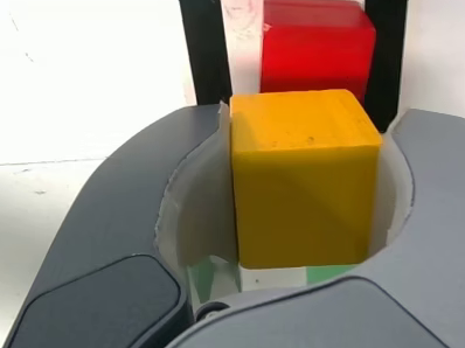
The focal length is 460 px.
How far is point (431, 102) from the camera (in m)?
0.22
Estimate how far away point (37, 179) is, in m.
0.26
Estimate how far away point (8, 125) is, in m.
0.24
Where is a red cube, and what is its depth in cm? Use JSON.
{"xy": [318, 40], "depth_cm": 16.6}
